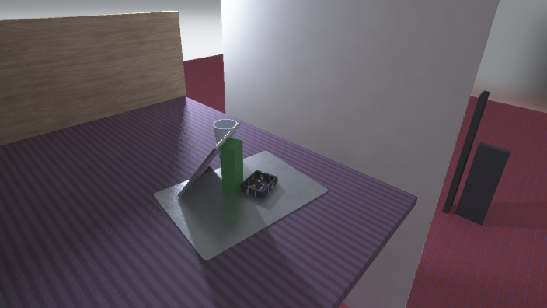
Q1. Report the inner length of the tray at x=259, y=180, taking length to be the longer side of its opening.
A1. 68 millimetres

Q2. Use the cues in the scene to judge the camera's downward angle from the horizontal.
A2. 30°

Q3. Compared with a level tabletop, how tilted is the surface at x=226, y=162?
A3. 90°

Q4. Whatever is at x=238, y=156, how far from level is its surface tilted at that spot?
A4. 90°

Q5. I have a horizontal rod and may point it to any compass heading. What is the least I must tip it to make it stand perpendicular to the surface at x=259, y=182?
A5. 90°

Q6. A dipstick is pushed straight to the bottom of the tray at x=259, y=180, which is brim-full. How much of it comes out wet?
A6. 14 millimetres

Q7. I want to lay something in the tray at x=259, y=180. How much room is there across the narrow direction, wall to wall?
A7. 55 millimetres

